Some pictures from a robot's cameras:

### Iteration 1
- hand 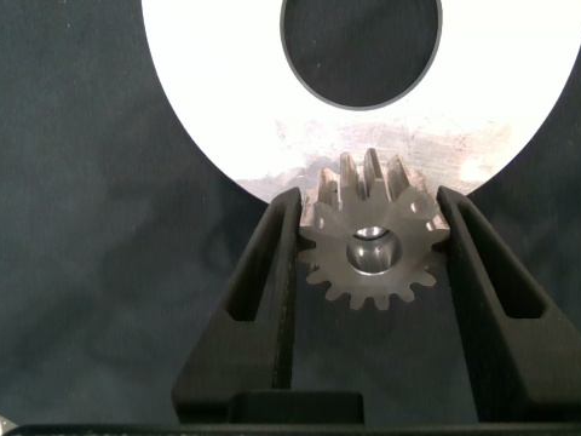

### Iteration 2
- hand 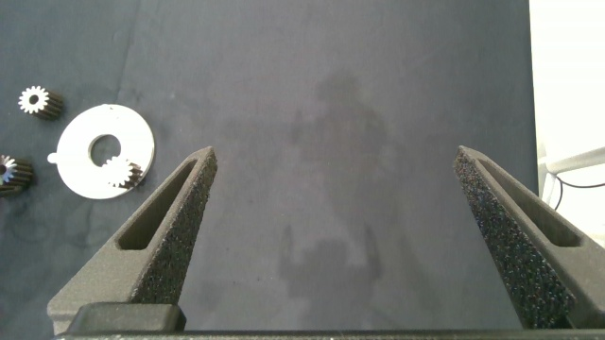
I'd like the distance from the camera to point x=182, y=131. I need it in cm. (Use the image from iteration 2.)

around 44.4 cm


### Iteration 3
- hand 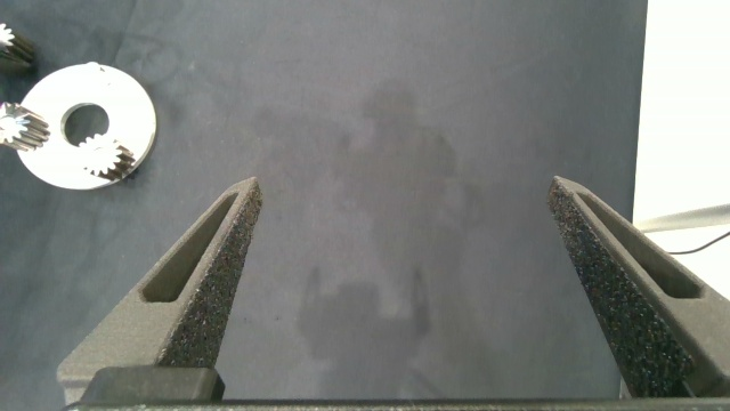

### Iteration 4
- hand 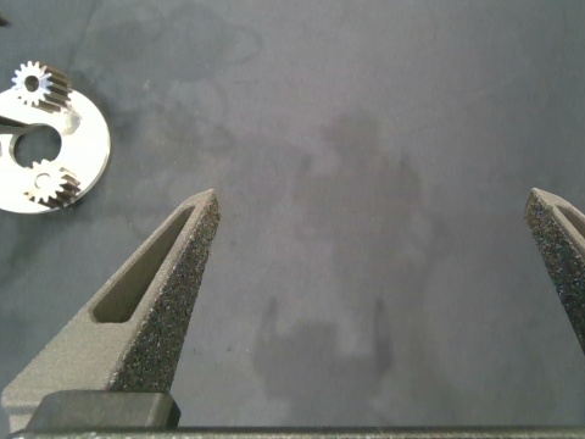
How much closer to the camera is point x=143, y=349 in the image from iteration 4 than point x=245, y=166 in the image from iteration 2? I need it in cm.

35.2 cm

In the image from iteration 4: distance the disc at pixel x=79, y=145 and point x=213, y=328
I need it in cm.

around 23.2 cm

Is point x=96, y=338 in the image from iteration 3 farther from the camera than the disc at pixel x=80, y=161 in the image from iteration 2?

no

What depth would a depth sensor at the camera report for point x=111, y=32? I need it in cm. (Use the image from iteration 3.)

around 41.2 cm

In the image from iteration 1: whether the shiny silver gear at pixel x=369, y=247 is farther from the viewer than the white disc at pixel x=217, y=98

no

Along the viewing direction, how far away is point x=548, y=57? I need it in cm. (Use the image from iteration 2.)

around 44.9 cm

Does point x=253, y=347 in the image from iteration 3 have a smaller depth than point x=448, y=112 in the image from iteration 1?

no

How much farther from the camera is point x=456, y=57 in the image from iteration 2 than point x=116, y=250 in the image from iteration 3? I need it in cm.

7.5 cm

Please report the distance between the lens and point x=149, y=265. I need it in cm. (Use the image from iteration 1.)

around 18.8 cm

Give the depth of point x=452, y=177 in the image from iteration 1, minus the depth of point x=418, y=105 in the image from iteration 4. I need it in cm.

-29.5 cm

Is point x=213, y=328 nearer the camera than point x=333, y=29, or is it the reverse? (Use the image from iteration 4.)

point x=213, y=328

